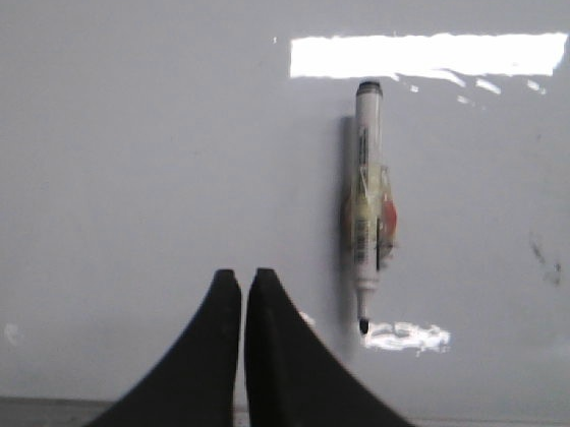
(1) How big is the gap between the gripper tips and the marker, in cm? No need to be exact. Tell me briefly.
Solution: Approximately 17 centimetres.
